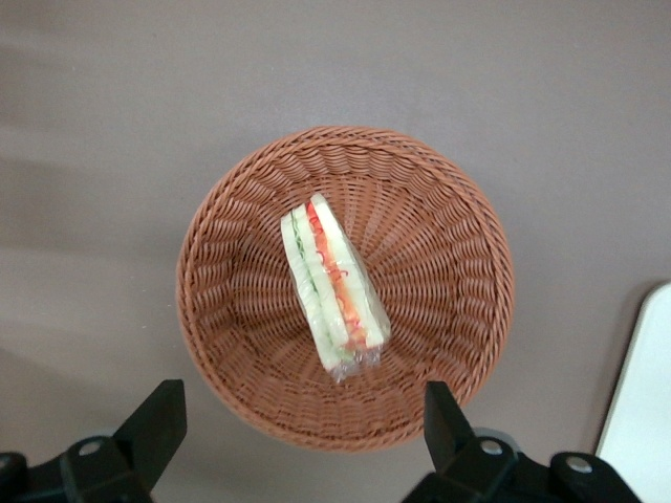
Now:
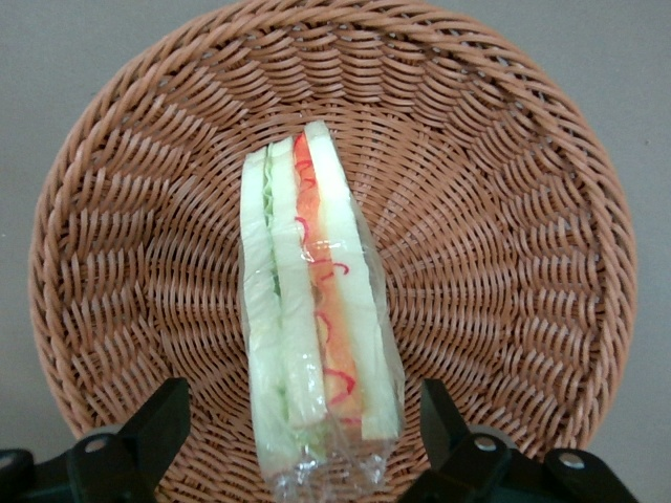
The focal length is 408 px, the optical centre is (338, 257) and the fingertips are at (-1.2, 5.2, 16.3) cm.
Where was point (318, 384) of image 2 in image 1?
[343, 327]
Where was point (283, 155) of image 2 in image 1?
[302, 217]
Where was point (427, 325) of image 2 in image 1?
[403, 295]
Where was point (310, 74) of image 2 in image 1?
[307, 167]
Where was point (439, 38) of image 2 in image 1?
[374, 143]
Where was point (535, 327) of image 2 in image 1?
[468, 283]
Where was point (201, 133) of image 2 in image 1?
[252, 210]
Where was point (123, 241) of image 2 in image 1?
[219, 280]
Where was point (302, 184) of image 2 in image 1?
[316, 232]
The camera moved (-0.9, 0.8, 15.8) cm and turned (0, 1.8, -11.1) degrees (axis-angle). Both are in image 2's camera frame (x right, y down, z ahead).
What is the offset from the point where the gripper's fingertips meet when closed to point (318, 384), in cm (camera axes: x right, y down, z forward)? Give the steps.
In image 1: (343, 327)
Lens distortion: small
With the camera's turn undone = (343, 327) rotated by (0, -1.8, 11.1) degrees = (317, 325)
Disparity in y = 325 - 384 = -59 px
Pixels from centre = 325 - 257 = 68 px
Depth = (focal length · move down - pixels from centre · move ahead) / disparity = (408 · 0.8 - 68 · 15.8) / (-59) = (326.4 - 1074.4) / (-59) = -748 / (-59) = 12.7 cm
Right of the camera = (x - centre x) · depth / focal length = (318 - 338) · 12.7 / 408 = -0.6 cm
Down from the camera = (y - centre y) · depth / focal length = (384 - 257) · 12.7 / 408 = 4.0 cm
Offset = (right, down, depth) - fingertips = (-0.6, 4.0, 12.7) - (-1.2, 5.2, 16.3) = (0.6, -1.2, -3.6) cm
Would the fingertips close on that exact spot? no
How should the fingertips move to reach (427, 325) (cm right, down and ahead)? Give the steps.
In image 1: (403, 295)
Lens distortion: small
With the camera's turn undone = (403, 295) rotated by (0, -1.8, 11.1) degrees = (382, 305)
Disparity in x = 382 - 427 = -45 px
Pixels from centre = 382 - 338 = 44 px
Depth = (focal length · move right - pixels from centre · move ahead) / disparity = (408 · (-0.9) - 44 · 15.8) / (-45) = (-367.2 - 695.2) / (-45) = -1062.4 / (-45) = 23.6 cm
Right of the camera = (x - centre x) · depth / focal length = (427 - 338) · 23.6 / 408 = 5.1 cm
Down from the camera = (y - centre y) · depth / focal length = (325 - 257) · 23.6 / 408 = 3.9 cm
Offset = (right, down, depth) - fingertips = (5.1, 3.9, 23.6) - (-1.2, 5.2, 16.3) = (6.3, -1.3, 7.3) cm
Would the fingertips close on that exact spot? no
